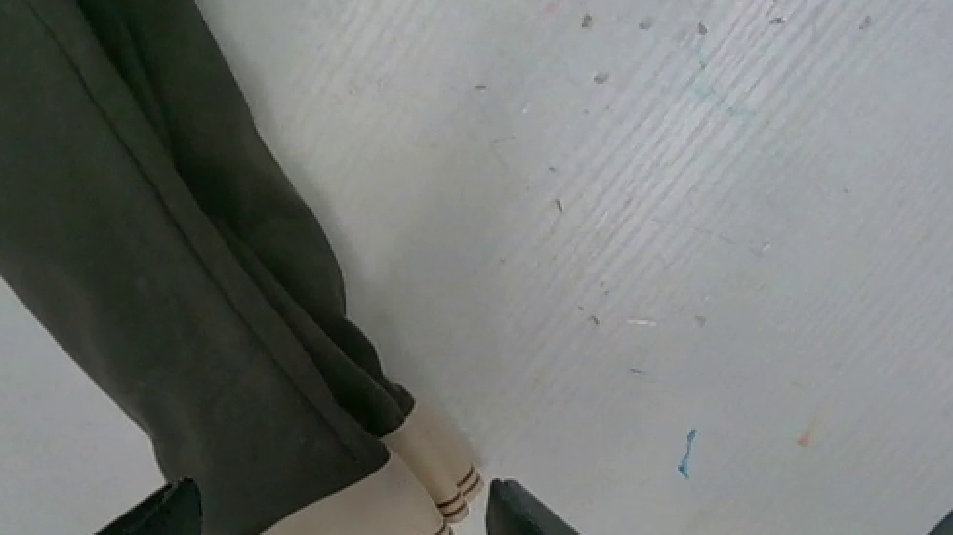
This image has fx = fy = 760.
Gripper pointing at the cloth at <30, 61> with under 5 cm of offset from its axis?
No
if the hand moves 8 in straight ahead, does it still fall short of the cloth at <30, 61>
No
